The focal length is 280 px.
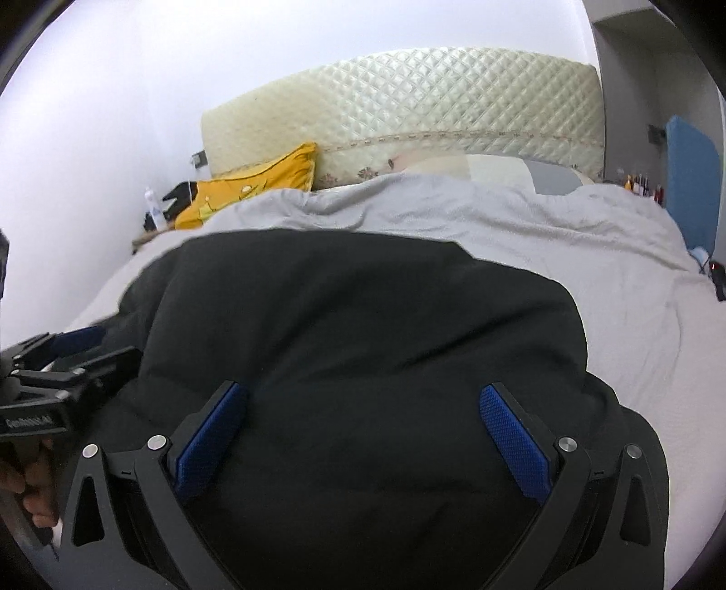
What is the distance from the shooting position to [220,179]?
3.234ft

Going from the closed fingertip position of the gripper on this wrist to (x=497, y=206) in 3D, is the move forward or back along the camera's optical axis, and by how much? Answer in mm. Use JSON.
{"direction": "forward", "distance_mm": 329}

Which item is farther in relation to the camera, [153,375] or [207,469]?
[153,375]

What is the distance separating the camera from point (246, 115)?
89.8 centimetres

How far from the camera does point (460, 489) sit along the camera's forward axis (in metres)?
0.080

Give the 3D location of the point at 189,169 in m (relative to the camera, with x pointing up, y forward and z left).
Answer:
(0.725, 1.185, 0.945)

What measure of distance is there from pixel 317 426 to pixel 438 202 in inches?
19.71

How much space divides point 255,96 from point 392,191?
840mm

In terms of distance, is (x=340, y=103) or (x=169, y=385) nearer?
(x=169, y=385)

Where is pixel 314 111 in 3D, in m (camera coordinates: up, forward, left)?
(0.710, 0.853, 0.181)

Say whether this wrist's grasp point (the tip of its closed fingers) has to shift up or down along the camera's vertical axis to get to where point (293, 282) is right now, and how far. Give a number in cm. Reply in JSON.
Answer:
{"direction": "up", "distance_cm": 4.7}

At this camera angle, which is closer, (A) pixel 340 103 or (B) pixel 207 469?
(B) pixel 207 469

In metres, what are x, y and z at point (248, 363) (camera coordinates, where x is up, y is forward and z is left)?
(-0.029, 0.121, 0.054)

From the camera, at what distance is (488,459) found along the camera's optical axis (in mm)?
85

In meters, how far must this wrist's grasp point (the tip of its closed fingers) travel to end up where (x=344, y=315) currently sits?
0.032

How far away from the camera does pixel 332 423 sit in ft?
0.339

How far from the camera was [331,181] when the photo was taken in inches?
39.24

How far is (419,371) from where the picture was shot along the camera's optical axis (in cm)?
12.1

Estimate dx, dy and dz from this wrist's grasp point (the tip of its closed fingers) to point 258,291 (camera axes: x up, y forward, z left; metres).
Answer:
(0.042, 0.003, 0.053)

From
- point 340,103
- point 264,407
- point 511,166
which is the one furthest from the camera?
point 340,103

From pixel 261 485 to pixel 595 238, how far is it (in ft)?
1.838

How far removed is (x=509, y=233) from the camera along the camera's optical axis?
0.421 m

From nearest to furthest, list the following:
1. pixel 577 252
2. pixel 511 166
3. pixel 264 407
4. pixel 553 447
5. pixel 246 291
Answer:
pixel 553 447 → pixel 264 407 → pixel 246 291 → pixel 577 252 → pixel 511 166

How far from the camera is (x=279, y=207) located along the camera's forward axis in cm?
57.9

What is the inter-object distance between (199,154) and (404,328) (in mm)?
1526

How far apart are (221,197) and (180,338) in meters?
1.005

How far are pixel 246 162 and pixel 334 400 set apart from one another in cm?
121.6
